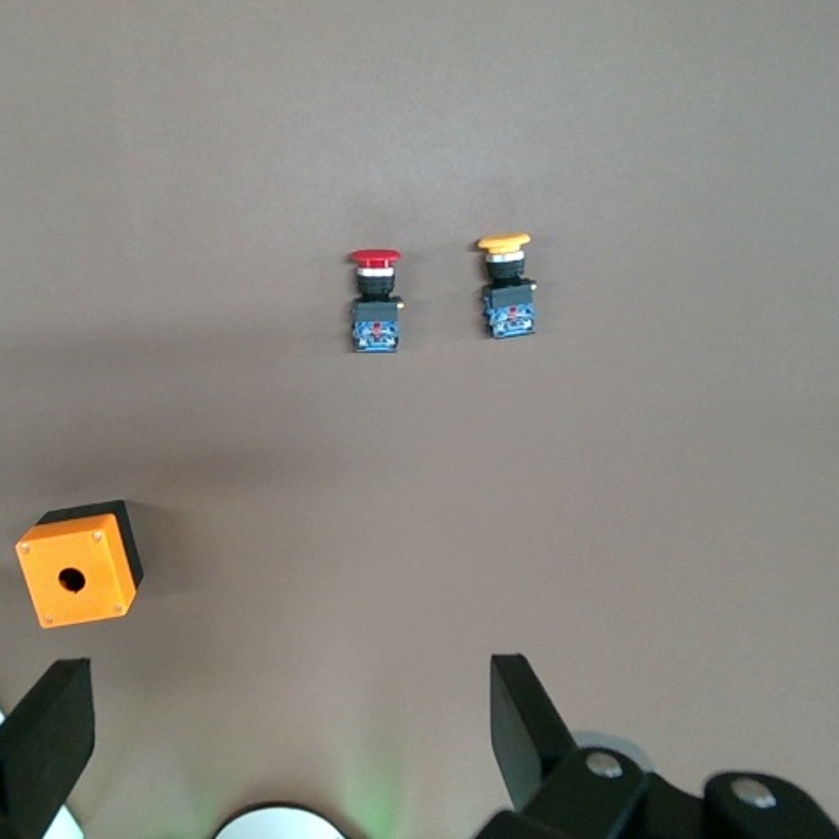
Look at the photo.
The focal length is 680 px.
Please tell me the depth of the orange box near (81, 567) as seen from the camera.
I'd estimate 53.4 cm.
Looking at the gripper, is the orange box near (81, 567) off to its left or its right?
Going by the photo, left.
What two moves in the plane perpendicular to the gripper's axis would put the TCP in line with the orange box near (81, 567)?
It's 18.8 cm to the left and 9.8 cm down.
